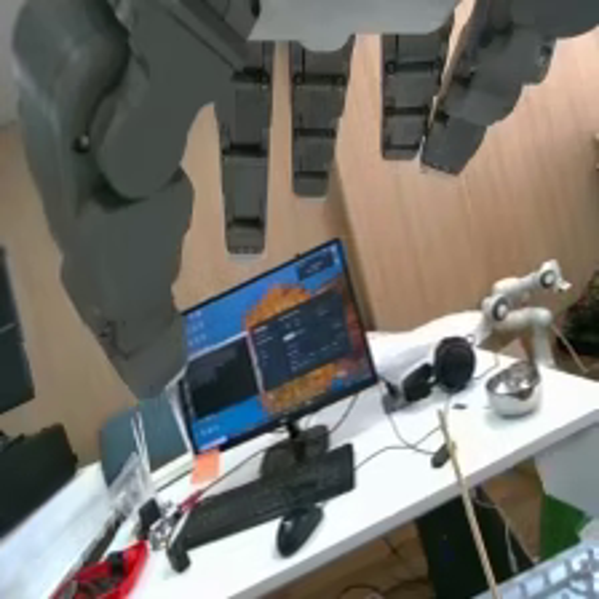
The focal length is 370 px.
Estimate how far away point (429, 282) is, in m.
2.549
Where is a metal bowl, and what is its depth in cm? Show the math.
Position in the image: (512, 391)
Endpoints: (513, 365), (513, 415)
Size in the image = 415 − 365 = 50 px
Physical size ≈ 10.7 cm
Depth = focal length × physical size ÷ size in the image = 370 × 10.7 ÷ 50 = 79.2 cm
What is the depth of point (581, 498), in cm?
69.0
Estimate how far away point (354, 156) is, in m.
2.494
